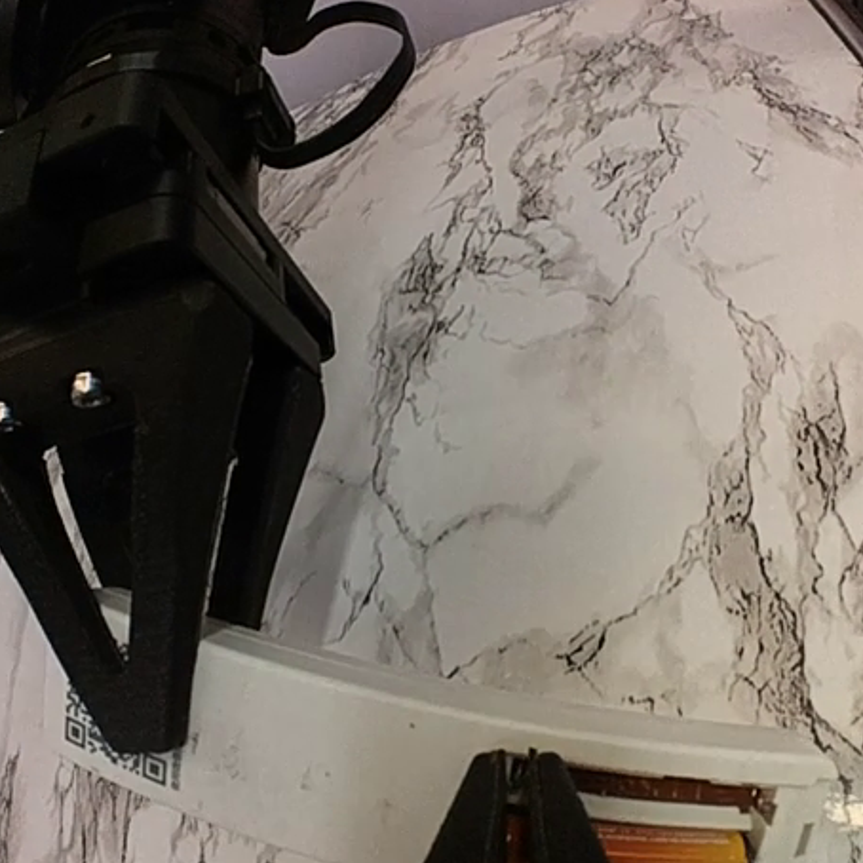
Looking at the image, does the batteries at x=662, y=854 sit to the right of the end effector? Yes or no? yes
